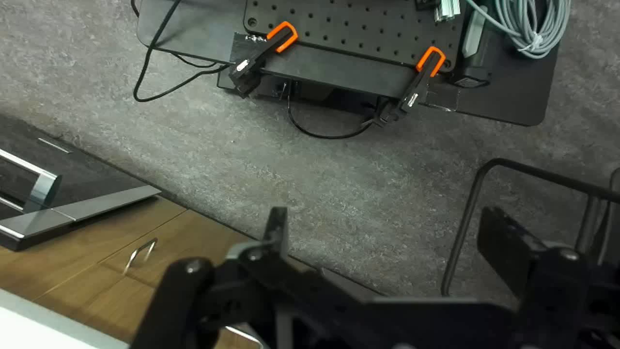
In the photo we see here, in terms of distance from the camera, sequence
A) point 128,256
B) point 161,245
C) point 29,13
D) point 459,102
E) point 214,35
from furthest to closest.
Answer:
point 29,13 > point 161,245 > point 128,256 > point 459,102 > point 214,35

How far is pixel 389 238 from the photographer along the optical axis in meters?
1.293

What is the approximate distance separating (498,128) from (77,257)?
1.322 meters

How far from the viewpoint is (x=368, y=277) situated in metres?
1.294

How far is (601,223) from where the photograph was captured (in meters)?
1.070

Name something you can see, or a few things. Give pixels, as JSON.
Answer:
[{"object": "drawer handle", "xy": [242, 334]}]

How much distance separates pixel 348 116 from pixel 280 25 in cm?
79.7

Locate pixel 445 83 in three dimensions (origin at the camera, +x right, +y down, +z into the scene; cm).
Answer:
(20.2, -13.8, 53.4)

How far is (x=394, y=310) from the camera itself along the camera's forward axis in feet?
0.301

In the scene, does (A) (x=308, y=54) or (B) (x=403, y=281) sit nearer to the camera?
(A) (x=308, y=54)

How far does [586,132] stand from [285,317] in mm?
1620

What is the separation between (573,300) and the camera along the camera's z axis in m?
0.087

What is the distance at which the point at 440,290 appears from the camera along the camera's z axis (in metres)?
1.319

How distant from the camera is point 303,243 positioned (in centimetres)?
126.5

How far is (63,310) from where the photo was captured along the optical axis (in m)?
0.422

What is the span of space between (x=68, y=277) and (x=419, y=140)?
3.619ft

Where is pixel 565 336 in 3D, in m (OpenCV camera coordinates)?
(0.053, 0.034, 0.074)
